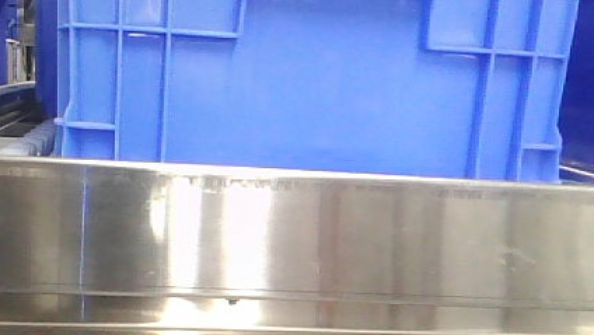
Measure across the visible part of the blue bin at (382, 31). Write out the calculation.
Physical size ~ 30.0 cm
Edge pixels: (57, 14), (571, 41)
Size in pixels = sqrt((571 - 57)**2 + (41 - 14)**2) = 515 px
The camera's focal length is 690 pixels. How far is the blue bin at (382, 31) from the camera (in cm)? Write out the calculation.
Distance = focal length * physical size / size in pixels = 690 * 30.0 / 515 = 40.2 cm
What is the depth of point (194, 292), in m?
0.35
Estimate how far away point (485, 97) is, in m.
0.41
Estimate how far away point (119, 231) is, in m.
0.34
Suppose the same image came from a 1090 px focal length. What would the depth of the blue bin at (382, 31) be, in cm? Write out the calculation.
Distance = focal length * physical size / size in pixels = 1090 * 30.0 / 515 = 63.5 cm
